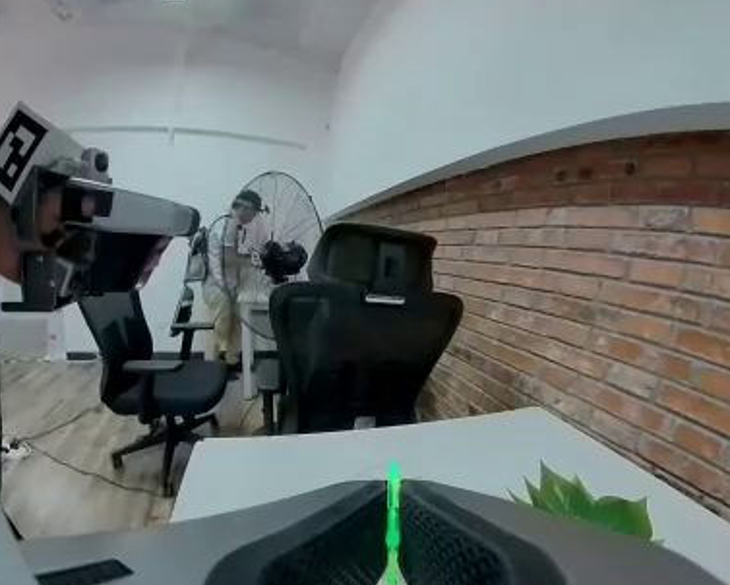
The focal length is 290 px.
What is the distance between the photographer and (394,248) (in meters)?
0.68

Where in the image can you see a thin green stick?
(392, 537)

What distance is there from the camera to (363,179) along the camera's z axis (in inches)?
69.92

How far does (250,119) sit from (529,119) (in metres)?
2.81

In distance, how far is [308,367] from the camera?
2.520 ft

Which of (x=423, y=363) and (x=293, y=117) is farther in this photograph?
(x=293, y=117)

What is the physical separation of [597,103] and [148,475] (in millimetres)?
2137

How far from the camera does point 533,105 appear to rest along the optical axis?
2.056 ft

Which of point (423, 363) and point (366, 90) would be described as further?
point (366, 90)

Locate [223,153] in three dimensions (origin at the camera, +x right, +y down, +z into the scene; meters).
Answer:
(-1.334, -1.333, 2.620)

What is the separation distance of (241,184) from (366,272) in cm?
250.6

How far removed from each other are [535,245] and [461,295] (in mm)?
345

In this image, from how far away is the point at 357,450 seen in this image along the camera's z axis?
1.528 feet

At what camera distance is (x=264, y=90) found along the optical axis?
265.5 cm

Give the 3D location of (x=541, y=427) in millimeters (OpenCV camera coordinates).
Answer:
(409, 303, 560)

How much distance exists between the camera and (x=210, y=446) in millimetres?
433

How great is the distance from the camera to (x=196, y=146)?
2.52m

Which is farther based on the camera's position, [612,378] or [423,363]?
[423,363]
